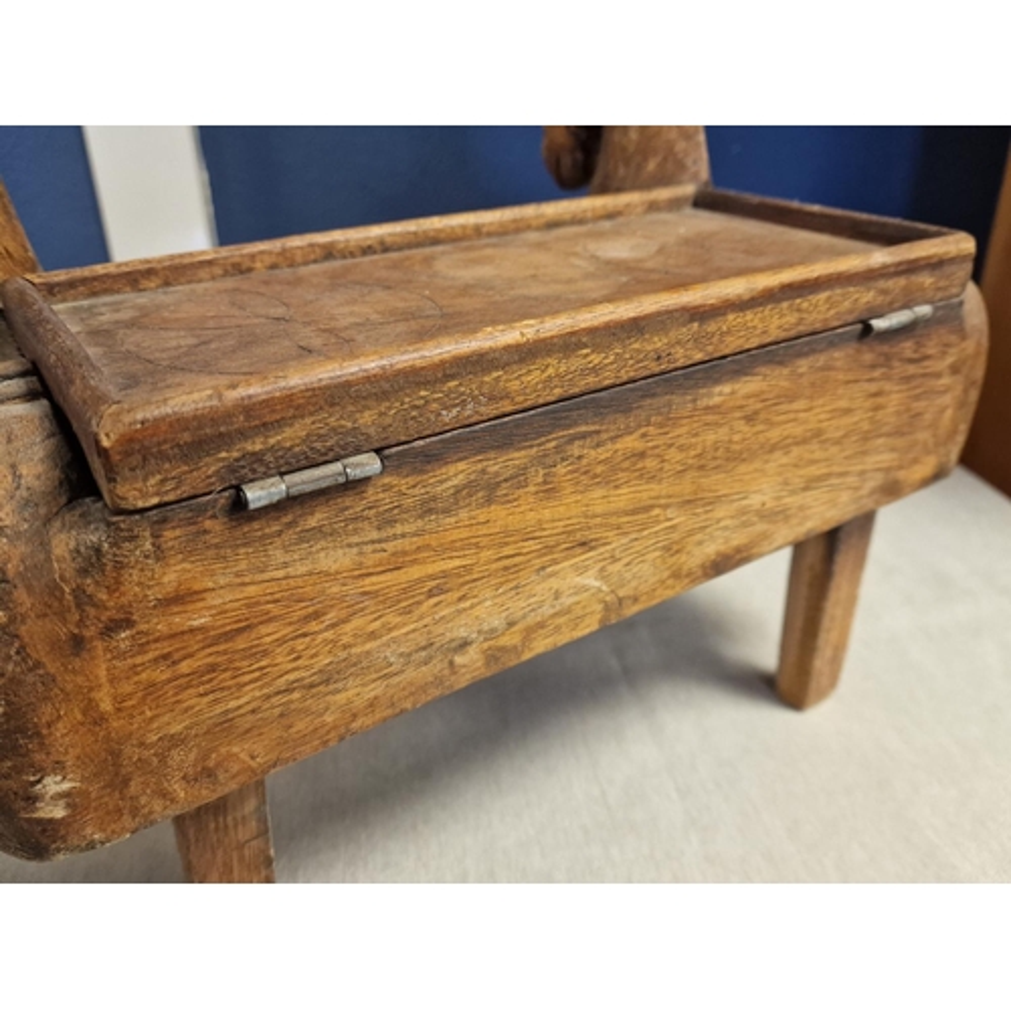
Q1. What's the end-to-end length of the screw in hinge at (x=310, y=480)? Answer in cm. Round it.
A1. around 3 cm

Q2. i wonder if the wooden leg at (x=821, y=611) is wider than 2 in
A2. Nope

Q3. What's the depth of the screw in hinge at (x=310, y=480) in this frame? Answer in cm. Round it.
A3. Maybe 33 cm.

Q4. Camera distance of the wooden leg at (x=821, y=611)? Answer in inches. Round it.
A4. It's about 19 in away.

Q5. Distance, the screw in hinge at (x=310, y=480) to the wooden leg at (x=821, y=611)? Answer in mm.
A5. Around 209 mm.

